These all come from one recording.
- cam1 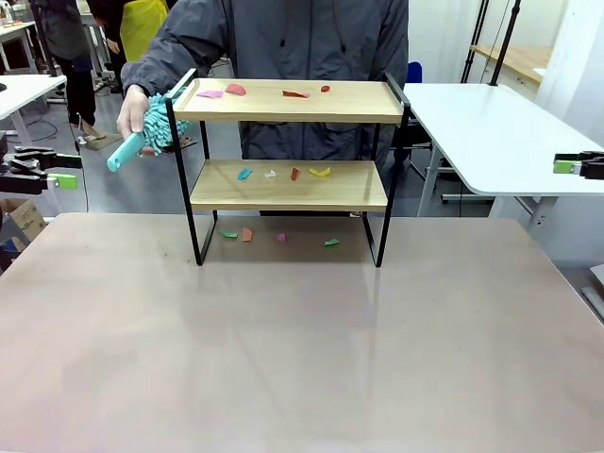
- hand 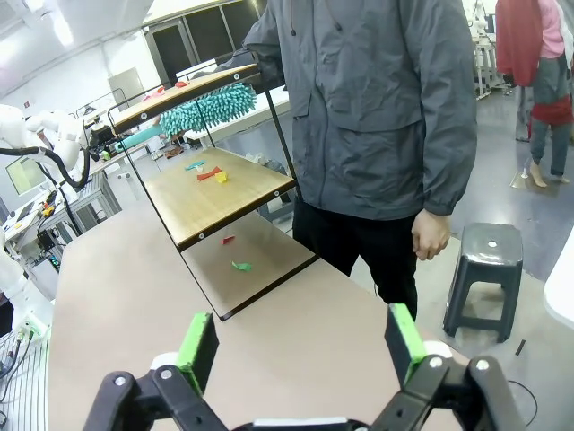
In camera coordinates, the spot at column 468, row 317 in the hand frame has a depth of 116 centimeters.
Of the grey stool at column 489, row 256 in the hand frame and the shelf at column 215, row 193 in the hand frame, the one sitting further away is the grey stool.
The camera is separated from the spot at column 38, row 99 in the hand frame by 408 centimeters.
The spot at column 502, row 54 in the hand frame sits 145 centimeters from the camera.
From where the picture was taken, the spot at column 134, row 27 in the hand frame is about 458 centimeters away.
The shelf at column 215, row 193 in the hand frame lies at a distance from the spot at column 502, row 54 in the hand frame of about 195 centimeters.
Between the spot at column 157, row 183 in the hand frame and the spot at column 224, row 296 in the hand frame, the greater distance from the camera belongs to the spot at column 157, row 183 in the hand frame.
